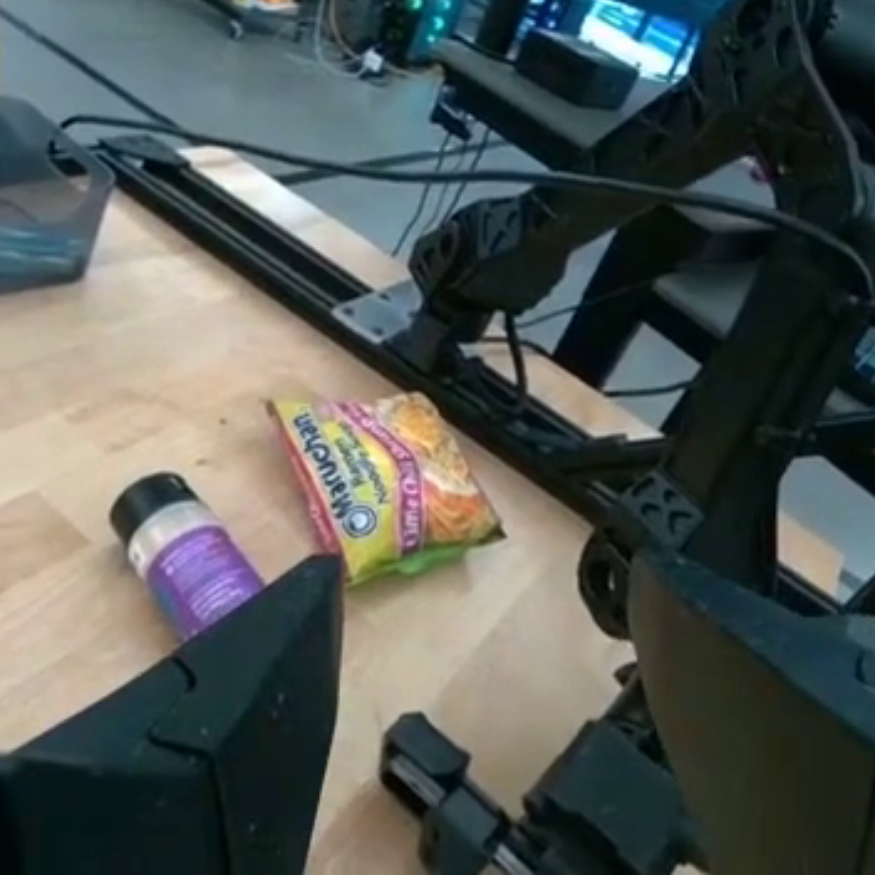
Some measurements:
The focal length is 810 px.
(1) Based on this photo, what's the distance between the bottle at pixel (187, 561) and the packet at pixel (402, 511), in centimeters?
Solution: Approximately 13.9 cm.
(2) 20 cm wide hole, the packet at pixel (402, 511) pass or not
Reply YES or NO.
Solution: YES
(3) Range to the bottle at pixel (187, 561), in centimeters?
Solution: 38.2 cm, roughly.
